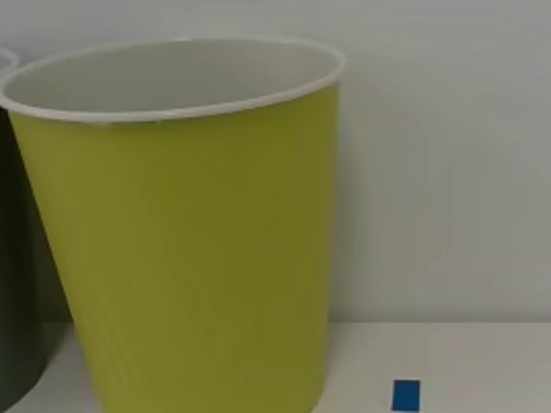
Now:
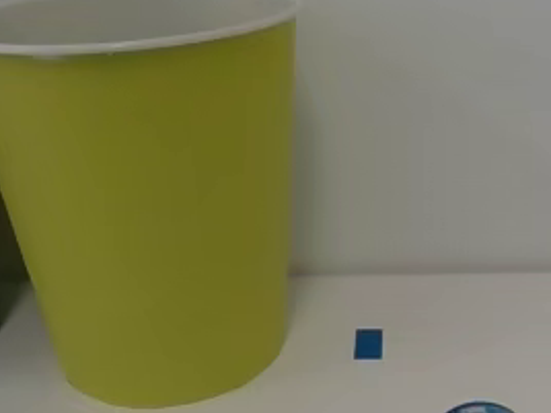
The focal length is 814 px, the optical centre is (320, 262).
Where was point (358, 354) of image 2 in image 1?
[396, 406]
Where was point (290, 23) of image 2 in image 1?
[335, 86]
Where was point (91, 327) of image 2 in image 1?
[134, 378]
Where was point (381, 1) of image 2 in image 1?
[424, 54]
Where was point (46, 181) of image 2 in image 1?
[93, 239]
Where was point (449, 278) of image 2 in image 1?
[487, 327]
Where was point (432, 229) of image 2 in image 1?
[472, 277]
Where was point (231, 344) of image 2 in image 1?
[270, 396]
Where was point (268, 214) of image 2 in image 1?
[309, 270]
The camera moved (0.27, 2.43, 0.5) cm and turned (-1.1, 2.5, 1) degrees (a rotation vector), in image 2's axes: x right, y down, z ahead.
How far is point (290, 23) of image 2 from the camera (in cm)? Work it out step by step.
Match in image 1: (335, 86)
Lens distortion: small
With the camera's turn undone = (335, 86) rotated by (1.1, -2.5, -1) degrees = (296, 70)
Disparity in y = 70 - 23 = 47 px
Pixels from centre = 70 - 262 = -192 px
Depth = (focal length * move down - pixels from centre * move ahead) / disparity = (814 * 2.43 - (-192) * 0.5) / 47 = (1978.02 - (-96)) / 47 = 2074.02 / 47 = 44.1 cm
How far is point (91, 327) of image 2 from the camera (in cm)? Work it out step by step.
Match in image 1: (134, 378)
Lens distortion: small
With the camera's turn undone = (134, 378) rotated by (1.1, -2.5, -1) degrees = (99, 367)
Disparity in y = 367 - 327 = 40 px
Pixels from centre = 367 - 262 = 105 px
Depth = (focal length * move down - pixels from centre * move ahead) / disparity = (814 * 2.43 - 105 * 0.5) / 40 = (1978.02 - 52.5) / 40 = 1925.52 / 40 = 48.1 cm
